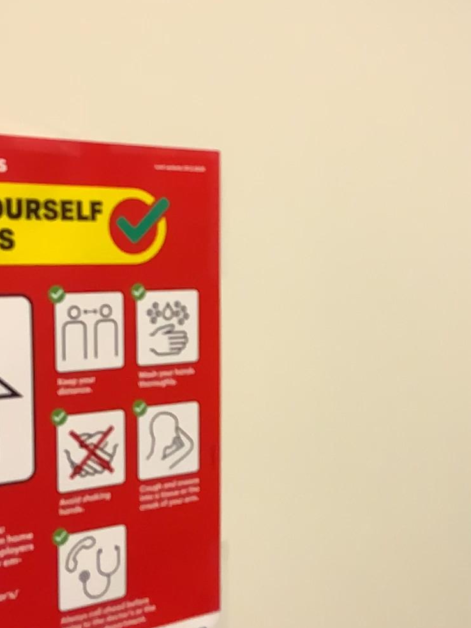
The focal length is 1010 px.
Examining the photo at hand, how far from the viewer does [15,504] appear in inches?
27.0

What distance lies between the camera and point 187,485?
2.50 feet

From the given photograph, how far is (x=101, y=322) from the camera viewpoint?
707 millimetres

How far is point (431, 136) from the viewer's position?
0.89 meters

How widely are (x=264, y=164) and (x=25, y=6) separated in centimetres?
22

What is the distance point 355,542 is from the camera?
867 mm

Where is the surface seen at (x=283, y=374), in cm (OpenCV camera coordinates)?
(4, 5, 81)

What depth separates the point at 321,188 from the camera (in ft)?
2.70

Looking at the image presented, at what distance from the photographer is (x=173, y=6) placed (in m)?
0.73

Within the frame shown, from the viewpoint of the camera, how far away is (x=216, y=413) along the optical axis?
776 mm

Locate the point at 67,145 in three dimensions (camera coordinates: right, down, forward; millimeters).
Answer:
(-113, -114, 693)

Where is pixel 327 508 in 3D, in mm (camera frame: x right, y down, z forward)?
(77, 165, 848)

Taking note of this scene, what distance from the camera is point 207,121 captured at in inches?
29.7
